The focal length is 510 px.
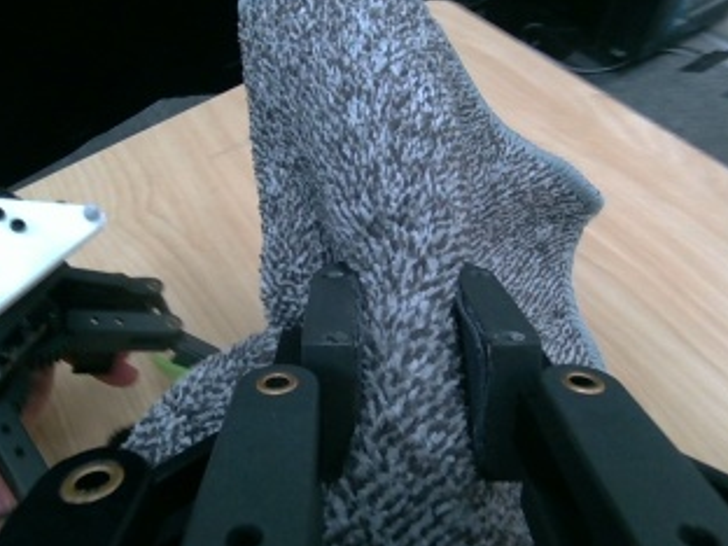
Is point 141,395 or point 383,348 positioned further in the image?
point 141,395

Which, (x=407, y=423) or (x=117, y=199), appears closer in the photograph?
(x=407, y=423)

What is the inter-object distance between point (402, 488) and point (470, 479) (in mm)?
11

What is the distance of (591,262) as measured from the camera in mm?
324

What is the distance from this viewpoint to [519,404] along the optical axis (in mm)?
75

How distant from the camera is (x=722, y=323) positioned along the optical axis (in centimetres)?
29.5

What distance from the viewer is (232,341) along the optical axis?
31.1cm

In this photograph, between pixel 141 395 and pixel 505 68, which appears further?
pixel 505 68

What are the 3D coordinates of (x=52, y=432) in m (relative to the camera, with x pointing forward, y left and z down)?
(0.287, 0.179, 0.092)

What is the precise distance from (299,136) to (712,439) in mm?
270

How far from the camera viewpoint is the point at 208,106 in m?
0.442

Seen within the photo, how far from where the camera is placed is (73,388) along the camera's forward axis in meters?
0.302

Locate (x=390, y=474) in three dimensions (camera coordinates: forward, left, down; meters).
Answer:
(0.076, -0.004, 0.030)

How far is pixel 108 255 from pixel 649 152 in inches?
15.71

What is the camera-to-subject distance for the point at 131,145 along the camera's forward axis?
0.421 m

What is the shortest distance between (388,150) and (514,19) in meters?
1.723

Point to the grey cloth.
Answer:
(388, 143)

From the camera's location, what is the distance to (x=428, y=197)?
0.306 ft
